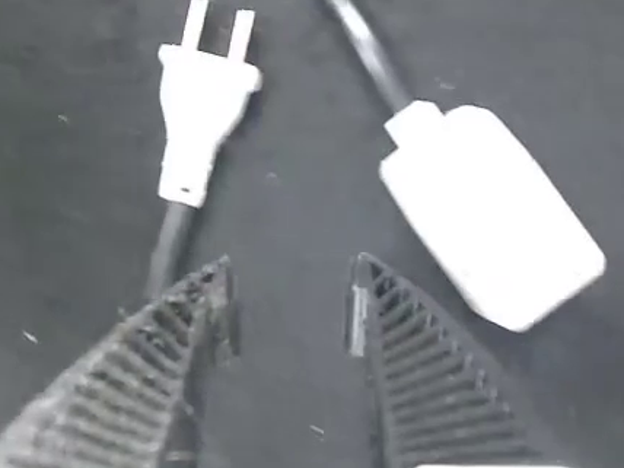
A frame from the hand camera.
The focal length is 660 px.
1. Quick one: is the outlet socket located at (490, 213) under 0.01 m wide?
no
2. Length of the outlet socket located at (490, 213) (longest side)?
approx. 0.059 m
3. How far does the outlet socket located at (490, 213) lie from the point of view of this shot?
approx. 0.153 m
